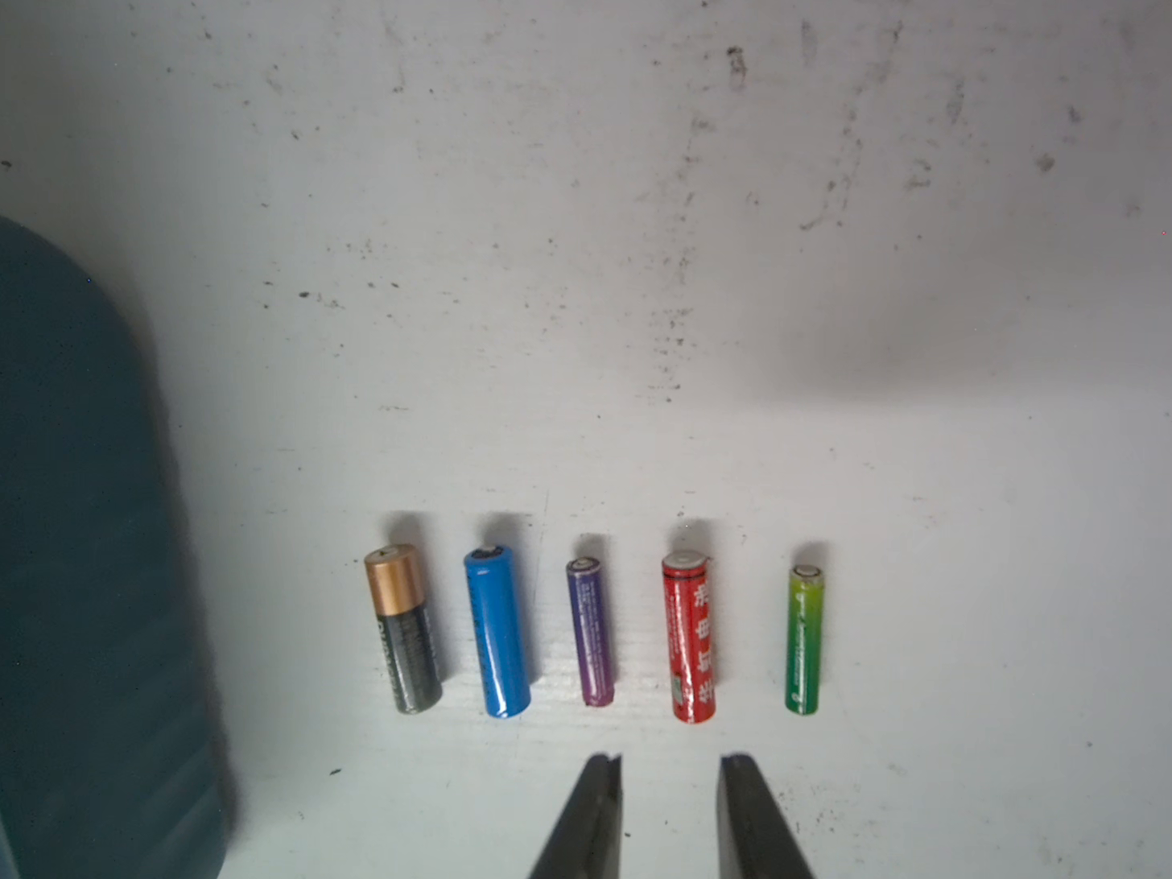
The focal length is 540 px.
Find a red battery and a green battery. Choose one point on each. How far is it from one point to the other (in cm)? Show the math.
Red battery: pixel (684, 568), depth ≈ 15.3 cm
Green battery: pixel (802, 682), depth ≈ 16.3 cm
Offset in the image plane ≈ 4.9 cm
Depth offset = 16.3 - 15.3 = 1.0 cm
Total distance = √(offset in the image plane² + depth offset²) = √(4.9² + 1.0²) = 5.0 cm
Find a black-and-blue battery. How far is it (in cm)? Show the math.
Pixel: (491, 571)
Opposite edges: (486, 547), (509, 716)
Size in pixels = √((509 - 486)² + (716 - 547)²) = 171 px
Actual size ≈ 5.0 cm
Distance from the camera = focal length × actual size / size in pixels = 540 × 5.0 / 171 = 15.8 cm
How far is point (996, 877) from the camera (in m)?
0.187
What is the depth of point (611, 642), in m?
0.172
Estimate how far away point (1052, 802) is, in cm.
17.9
